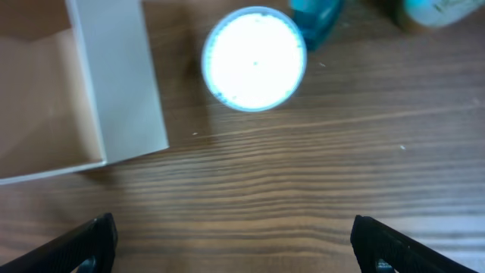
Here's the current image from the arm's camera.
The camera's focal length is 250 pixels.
side-to-side offset of the box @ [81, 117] from fingertips
A rough figure will do. Tell me briefly. Answer: Just about 0.22 metres left.
Along the approach direction, how far is the box past the fingertips? A rough figure will do. Tell me briefly. Answer: 0.24 metres or so.
